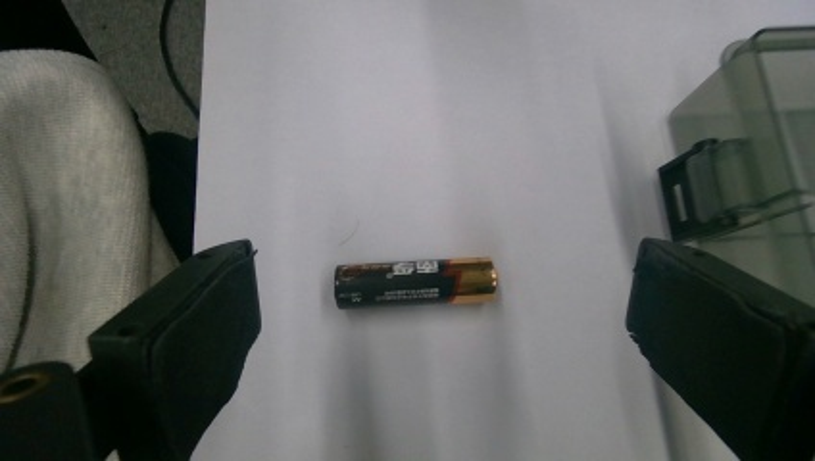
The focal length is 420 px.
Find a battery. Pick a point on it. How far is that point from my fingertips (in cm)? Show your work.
Where the fingertips would meet: at (439, 255), depth ≈ 11.2 cm
Battery: at (425, 281), depth ≈ 12.5 cm
Ahead = object depth - fingertip depth = 12.5 - 11.2 = 1.3 cm
Right of the fingertips ≈ -0.3 cm
Down from the fingertips ≈ 0.9 cm
Distance = √(ahead² + right² + down²) = √(1.3² + (-0.3)² + 0.9²) = 1.6 cm
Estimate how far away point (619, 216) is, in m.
0.145
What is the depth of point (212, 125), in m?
0.154
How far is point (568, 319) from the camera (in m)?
0.136
